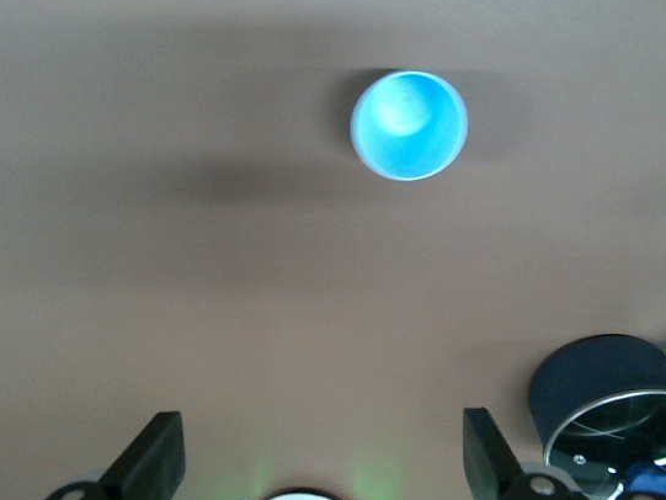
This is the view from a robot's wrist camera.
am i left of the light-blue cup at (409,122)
yes

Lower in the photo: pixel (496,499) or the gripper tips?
pixel (496,499)

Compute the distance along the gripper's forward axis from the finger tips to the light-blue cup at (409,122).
10.2 inches

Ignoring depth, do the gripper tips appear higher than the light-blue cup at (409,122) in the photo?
no

